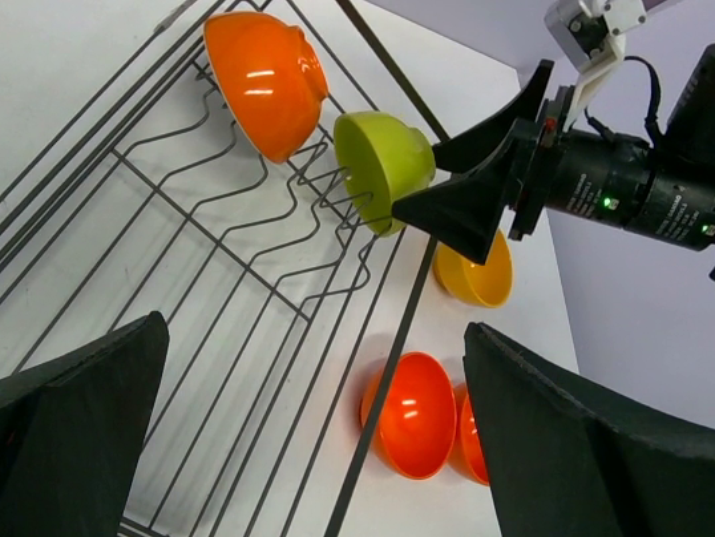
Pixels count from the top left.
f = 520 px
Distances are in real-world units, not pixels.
Operator: Compute the norm of the vector from the point at 417,515 to the point at 55,100.
Robot: 0.490 m
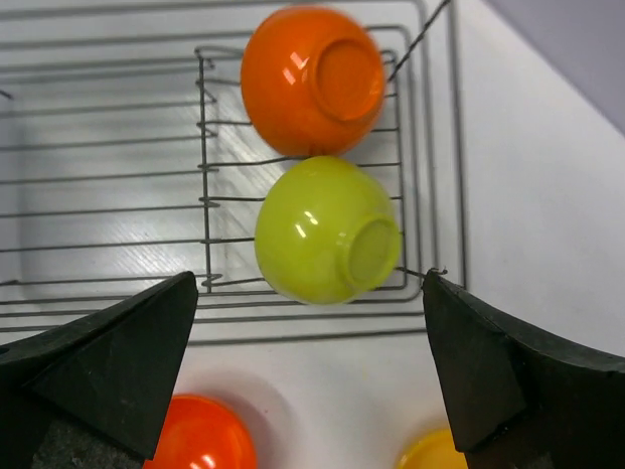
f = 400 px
Operator: Compute the norm of the vector from the point at 39,239 to the point at 95,17.
Robot: 0.214 m
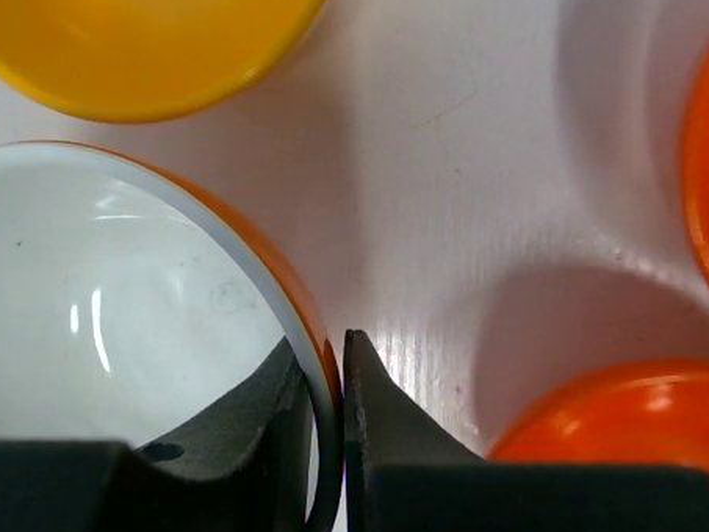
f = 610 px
Operator: Compute the norm of the vector from the point at 263,96 to the point at 248,157.
Robot: 0.019 m
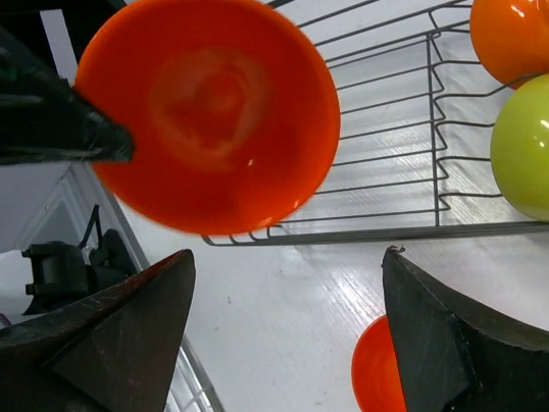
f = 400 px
Operator: Compute the norm of the vector from the point at 23,288 to the point at 435,272.
Robot: 0.449 m
